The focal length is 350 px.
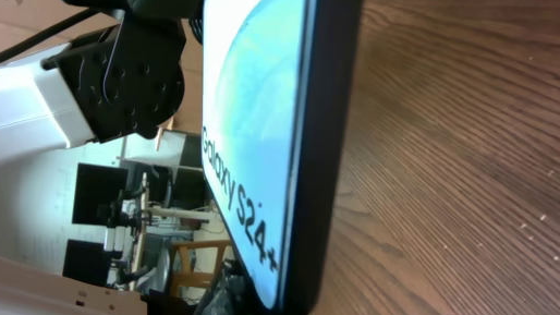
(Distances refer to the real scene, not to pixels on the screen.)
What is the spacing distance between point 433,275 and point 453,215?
0.043 metres

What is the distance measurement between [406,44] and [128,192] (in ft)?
10.963

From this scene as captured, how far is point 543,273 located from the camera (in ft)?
0.602

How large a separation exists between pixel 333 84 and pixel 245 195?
34mm

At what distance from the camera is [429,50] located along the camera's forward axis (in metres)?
0.273

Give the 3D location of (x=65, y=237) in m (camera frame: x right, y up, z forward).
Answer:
(-2.398, -0.890, 3.829)

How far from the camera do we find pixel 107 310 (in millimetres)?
320

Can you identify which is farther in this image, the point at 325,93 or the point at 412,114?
the point at 412,114

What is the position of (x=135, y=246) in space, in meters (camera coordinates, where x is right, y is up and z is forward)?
(-1.208, -0.746, 2.901)

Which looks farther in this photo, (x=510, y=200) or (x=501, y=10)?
(x=501, y=10)

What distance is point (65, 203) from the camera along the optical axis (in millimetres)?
3821

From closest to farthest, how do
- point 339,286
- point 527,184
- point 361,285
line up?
1. point 527,184
2. point 361,285
3. point 339,286

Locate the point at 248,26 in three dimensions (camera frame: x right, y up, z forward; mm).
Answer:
(-6, 25, 66)

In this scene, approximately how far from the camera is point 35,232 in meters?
3.751

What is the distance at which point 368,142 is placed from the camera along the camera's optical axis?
0.324 meters

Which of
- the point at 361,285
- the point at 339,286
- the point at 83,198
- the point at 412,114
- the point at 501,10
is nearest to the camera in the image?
the point at 501,10

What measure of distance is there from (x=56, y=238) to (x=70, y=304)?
4273mm

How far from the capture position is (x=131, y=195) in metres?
3.134

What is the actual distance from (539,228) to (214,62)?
0.616ft

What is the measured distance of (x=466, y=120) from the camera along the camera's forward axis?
23.6 centimetres

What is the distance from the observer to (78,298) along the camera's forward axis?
311 millimetres
